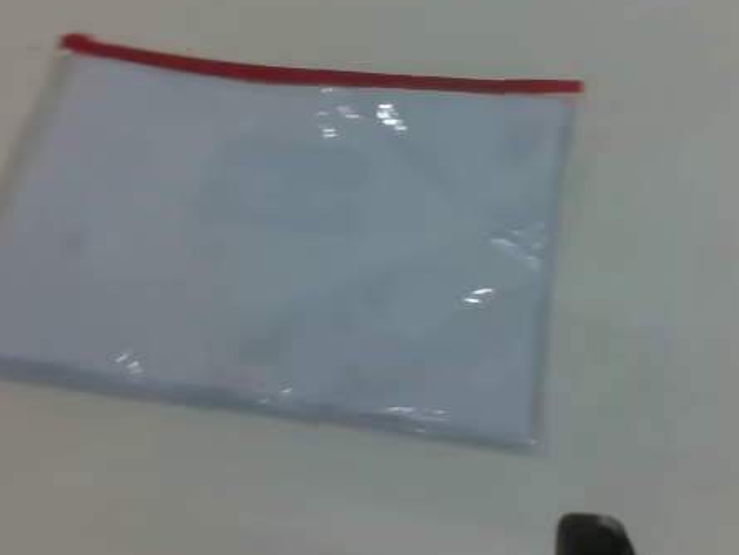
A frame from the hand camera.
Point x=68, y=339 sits 529 mm from the camera.
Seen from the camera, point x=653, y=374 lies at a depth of 517 mm.
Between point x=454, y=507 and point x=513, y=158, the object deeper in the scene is point x=513, y=158.
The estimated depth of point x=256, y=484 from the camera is 485 mm.
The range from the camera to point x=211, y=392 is 511 mm.
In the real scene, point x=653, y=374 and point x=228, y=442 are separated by 219 mm, point to point.
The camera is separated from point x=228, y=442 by 497 mm.
